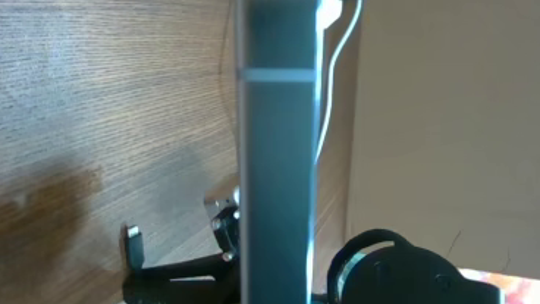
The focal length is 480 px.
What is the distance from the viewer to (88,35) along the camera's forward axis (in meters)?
0.268

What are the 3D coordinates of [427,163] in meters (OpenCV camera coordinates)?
(0.313, 0.024, 0.940)

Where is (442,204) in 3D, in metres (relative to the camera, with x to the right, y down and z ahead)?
(0.348, 0.107, 0.953)

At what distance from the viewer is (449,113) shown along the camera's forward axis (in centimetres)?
90.1

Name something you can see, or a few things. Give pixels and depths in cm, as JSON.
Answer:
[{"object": "phone", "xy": [279, 115], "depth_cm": 5.4}]

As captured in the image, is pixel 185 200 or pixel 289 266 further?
pixel 185 200

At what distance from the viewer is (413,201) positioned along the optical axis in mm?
972

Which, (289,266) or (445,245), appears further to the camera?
(445,245)

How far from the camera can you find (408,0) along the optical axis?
0.879 meters

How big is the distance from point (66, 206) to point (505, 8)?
2.683 ft

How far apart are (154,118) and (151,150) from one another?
0.023 meters

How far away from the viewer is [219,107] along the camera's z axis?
16.64 inches

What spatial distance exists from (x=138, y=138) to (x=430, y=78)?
71.0 cm

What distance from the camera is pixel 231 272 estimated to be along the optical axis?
29.0 centimetres

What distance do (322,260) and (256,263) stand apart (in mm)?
827

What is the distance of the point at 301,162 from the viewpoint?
5.6cm

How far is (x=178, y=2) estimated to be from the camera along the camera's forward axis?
34.6 centimetres

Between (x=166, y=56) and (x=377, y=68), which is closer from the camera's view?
(x=166, y=56)
